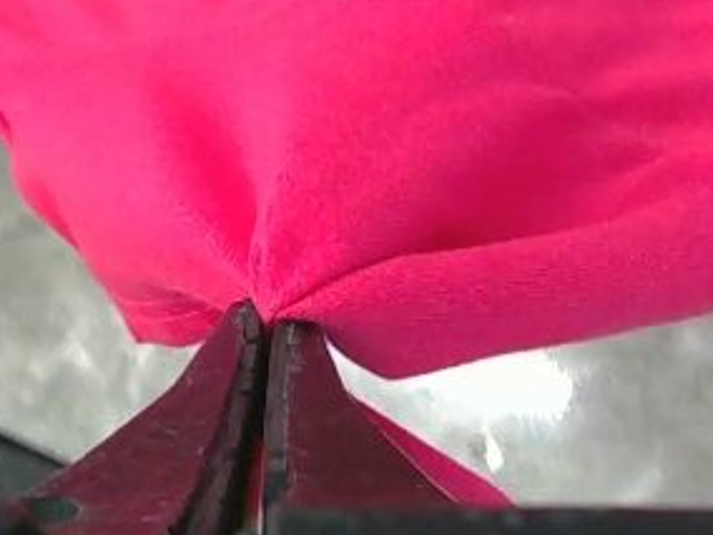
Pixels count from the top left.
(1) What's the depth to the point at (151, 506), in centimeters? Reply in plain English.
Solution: From the lens, the point at (151, 506) is about 7.5 cm away.
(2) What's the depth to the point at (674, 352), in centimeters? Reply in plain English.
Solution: From the lens, the point at (674, 352) is about 32.9 cm away.
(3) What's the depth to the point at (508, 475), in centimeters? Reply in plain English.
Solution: From the lens, the point at (508, 475) is about 35.7 cm away.
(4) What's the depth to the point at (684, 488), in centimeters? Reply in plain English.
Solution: From the lens, the point at (684, 488) is about 33.1 cm away.
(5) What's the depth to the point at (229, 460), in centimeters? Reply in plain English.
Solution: From the lens, the point at (229, 460) is about 8.9 cm away.
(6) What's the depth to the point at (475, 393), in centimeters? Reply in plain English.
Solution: From the lens, the point at (475, 393) is about 36.0 cm away.
